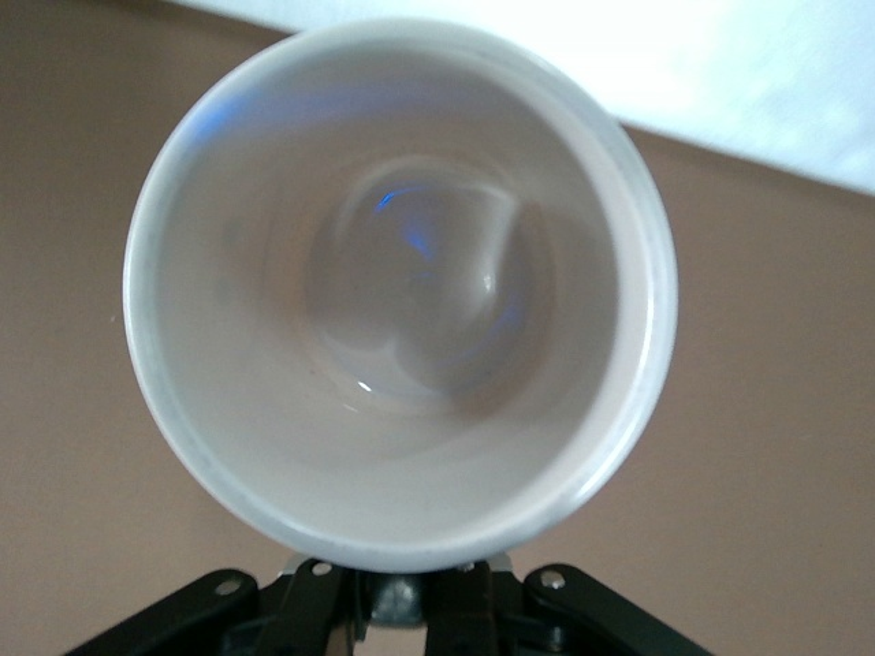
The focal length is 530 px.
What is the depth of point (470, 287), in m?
0.176
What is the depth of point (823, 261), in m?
0.220
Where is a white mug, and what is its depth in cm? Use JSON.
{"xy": [402, 279], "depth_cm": 17.4}
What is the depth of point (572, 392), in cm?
12.4
